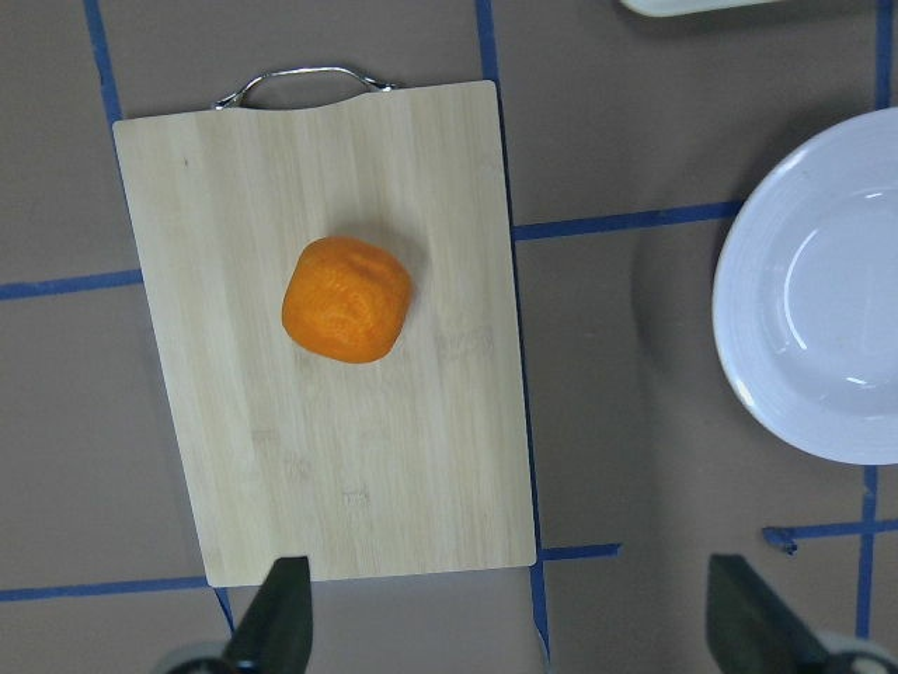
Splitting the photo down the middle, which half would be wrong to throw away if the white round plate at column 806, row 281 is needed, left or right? right
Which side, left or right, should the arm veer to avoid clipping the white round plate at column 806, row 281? left
